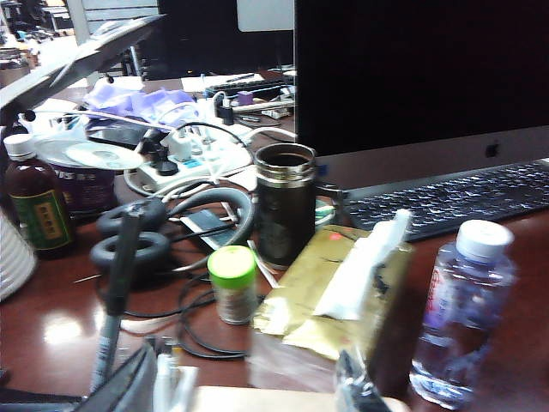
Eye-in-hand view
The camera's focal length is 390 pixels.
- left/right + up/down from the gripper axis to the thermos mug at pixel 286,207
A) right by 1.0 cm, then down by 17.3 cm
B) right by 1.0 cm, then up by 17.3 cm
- A)
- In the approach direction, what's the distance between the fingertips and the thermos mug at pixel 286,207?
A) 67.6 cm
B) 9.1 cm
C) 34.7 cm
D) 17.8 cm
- C)
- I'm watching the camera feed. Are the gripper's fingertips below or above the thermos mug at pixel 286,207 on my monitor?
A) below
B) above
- A)
